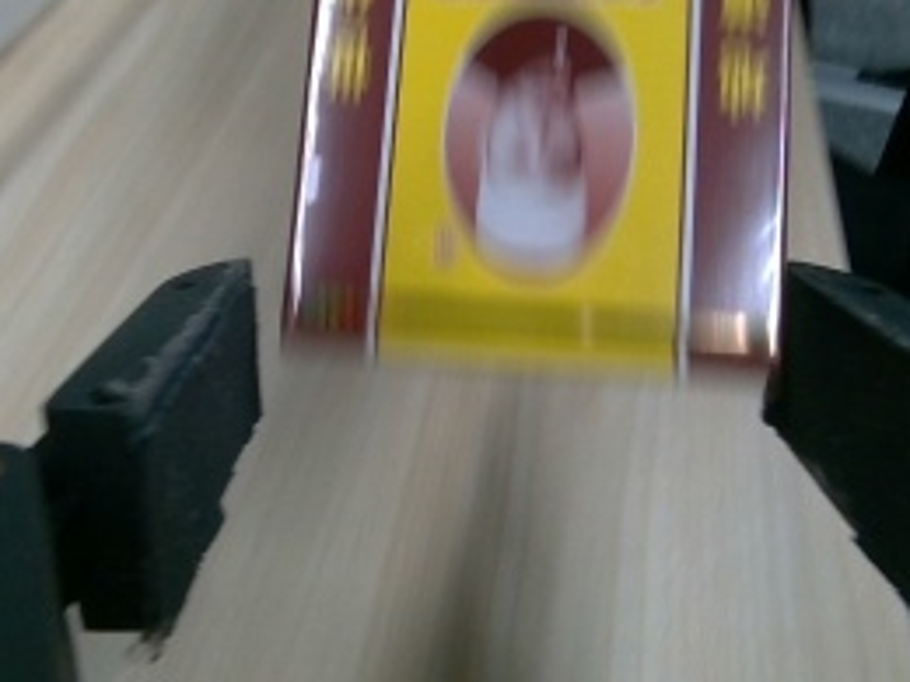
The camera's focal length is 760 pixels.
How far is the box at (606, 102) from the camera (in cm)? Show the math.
Real span ≈ 7.0 cm
Edges: (309, 93), (785, 108)
Span in pixels = sqrt((785 - 309)^2 + (108 - 93)^2) = 476 px
Distance = focal length * real span / span in pixels = 760 * 7.0 / 476 = 11.2 cm
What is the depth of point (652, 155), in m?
0.111
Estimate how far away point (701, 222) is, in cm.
10.9
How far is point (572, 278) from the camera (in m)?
0.110
